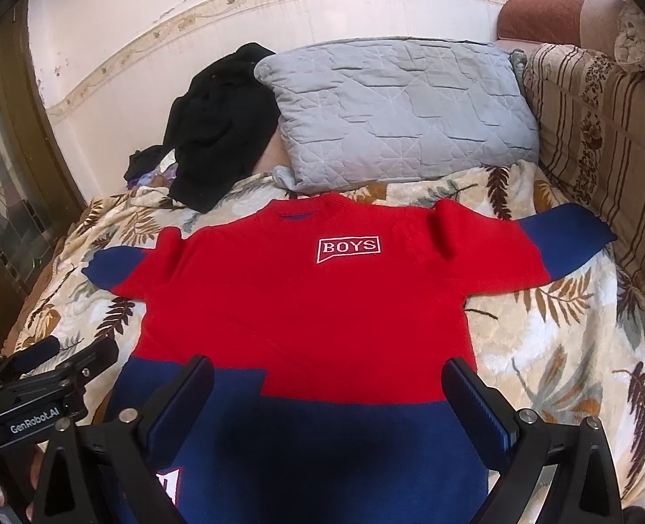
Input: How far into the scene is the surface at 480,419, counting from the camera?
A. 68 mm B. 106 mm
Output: A
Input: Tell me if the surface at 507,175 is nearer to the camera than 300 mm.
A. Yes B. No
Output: B
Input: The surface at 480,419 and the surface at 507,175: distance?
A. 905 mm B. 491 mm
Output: B
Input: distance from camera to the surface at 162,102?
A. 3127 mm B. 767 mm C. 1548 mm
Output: B
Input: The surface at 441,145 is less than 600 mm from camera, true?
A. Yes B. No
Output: A
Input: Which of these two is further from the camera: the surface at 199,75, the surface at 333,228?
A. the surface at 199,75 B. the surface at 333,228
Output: A
